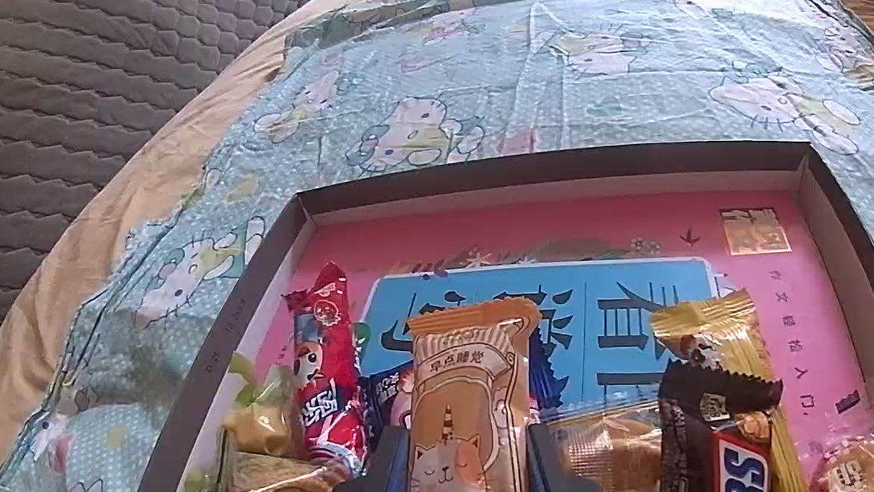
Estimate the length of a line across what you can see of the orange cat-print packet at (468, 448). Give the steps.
Real size ≈ 2.7 cm
Edges: (411, 448), (525, 449)
Size in pixels = √((525 − 411)² + (449 − 448)²) = 114 px
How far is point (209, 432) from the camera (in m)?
0.208
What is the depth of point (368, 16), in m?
0.549
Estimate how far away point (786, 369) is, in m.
0.160
